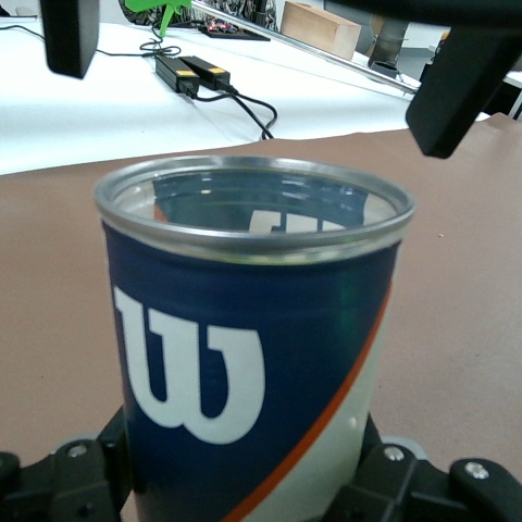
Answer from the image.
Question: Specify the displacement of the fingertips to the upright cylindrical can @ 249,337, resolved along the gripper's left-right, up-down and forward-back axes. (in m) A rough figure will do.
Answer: 0.01m right, 0.06m up and 0.08m back, relative to the hand.

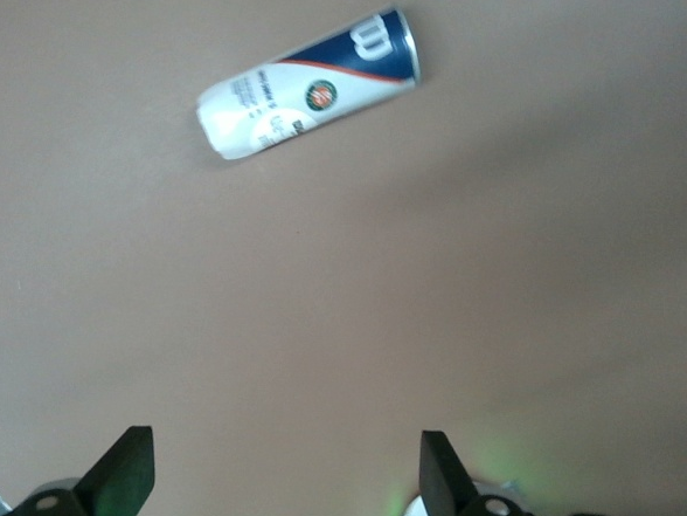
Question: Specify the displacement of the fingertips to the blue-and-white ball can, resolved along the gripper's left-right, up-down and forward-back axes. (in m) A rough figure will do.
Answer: 0.00m right, 0.21m up and 0.28m forward, relative to the hand.

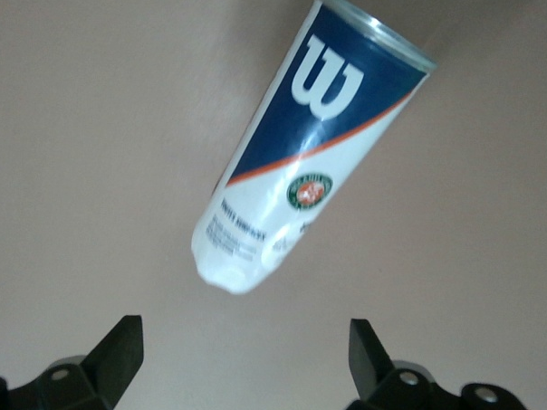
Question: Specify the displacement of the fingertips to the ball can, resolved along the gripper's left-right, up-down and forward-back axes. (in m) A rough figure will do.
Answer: 0.03m right, 0.09m up and 0.04m forward, relative to the hand.

